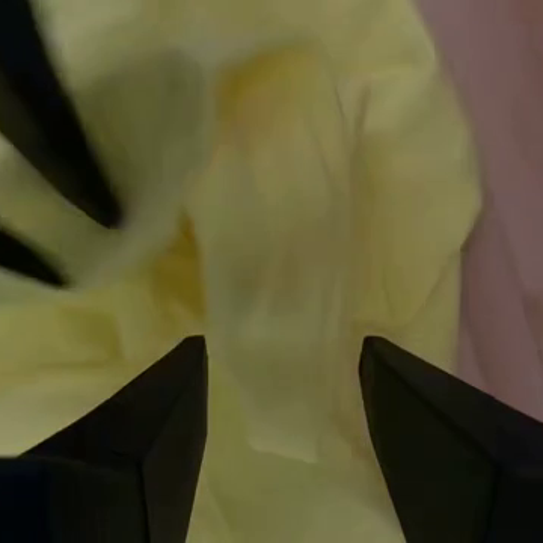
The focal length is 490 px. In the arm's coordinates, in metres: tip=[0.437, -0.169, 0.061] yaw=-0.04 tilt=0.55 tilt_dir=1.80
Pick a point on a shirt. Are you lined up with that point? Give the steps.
Shirt: pixel (278, 317)
Where the gripper would land: (292, 357)
Gap right in the image ≈ -0.004 m
Gap up in the image ≈ 0.013 m
Image right, in the arm's axes = (cos(yaw), sin(yaw)) = (cos(-0.04), sin(-0.04)) = (0.999, -0.040)
Image up, in the arm's axes = (-sin(yaw), cos(yaw)) = (0.040, 0.999)
Move = gap right × image right + gap up × image up = -0.004 × (0.999, -0.040) + 0.013 × (0.040, 0.999) = (-0.003, 0.013) m
Goal = tip + move = (0.437, -0.169) + (-0.003, 0.013) = (0.434, -0.156) m
Distance to move = √((-0.003)² + 0.013²) = 0.013 m
Lined up (within 0.02 m)? 0.013 < 0.02, so yes
